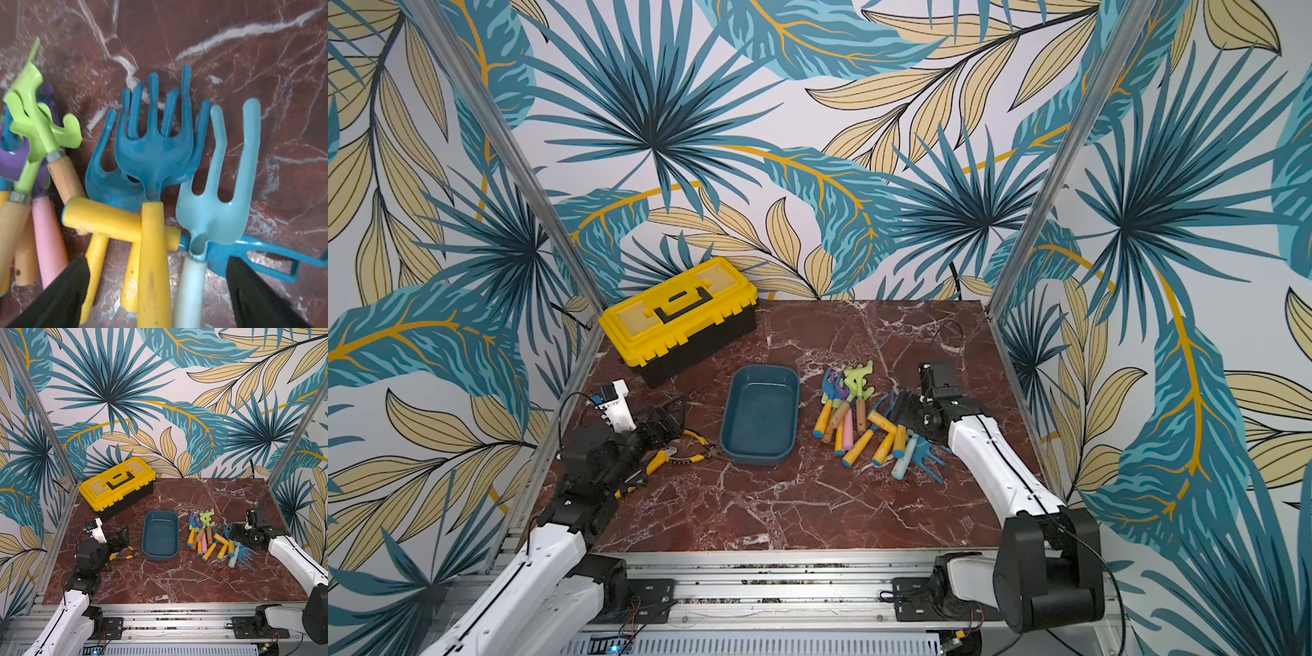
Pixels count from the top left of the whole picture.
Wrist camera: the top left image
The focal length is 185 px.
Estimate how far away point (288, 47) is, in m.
0.169
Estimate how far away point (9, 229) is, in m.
0.170
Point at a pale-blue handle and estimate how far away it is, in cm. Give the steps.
Location: (190, 283)
Opposite edges: (177, 291), (203, 294)
Span in pixels = √((203 - 177)² + (294 - 291)²) = 26 px
True span ≈ 1.9 cm
Depth = focal length × true span / span in pixels = 185 × 1.9 / 26 = 13.5 cm
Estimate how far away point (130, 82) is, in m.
0.206
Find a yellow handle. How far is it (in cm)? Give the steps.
Location: (151, 255)
Opposite edges: (139, 266), (168, 264)
Span in pixels = √((168 - 139)² + (266 - 264)²) = 29 px
True span ≈ 2.0 cm
Depth = focal length × true span / span in pixels = 185 × 2.0 / 29 = 12.8 cm
